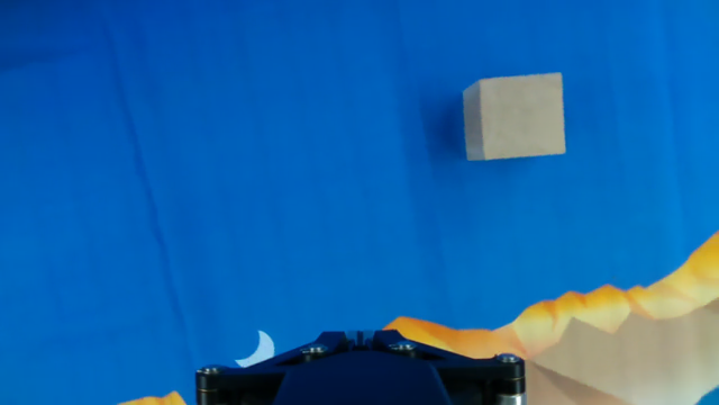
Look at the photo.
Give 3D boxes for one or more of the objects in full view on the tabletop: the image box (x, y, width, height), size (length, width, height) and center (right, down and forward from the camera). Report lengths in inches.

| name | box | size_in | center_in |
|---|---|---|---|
| beige cube | [463, 73, 102, 88] | [2.5, 2.3, 2.3] | [4.6, -2.6, 15.9] |

